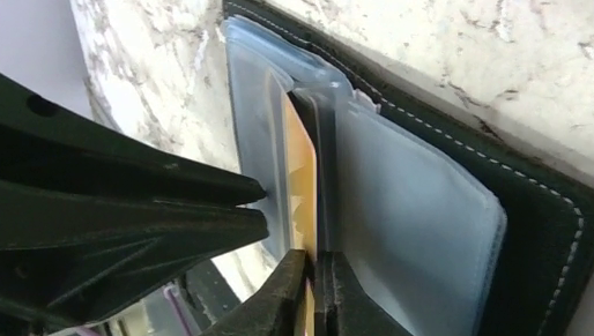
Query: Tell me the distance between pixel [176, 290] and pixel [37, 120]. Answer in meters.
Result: About 0.386 m
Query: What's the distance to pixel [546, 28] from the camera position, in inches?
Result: About 3.4 in
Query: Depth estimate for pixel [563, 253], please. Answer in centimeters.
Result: About 8.9 cm
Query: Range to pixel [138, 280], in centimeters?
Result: About 19.1 cm
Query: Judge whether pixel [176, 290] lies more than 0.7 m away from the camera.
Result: Nope
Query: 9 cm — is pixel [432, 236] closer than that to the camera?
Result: Nope
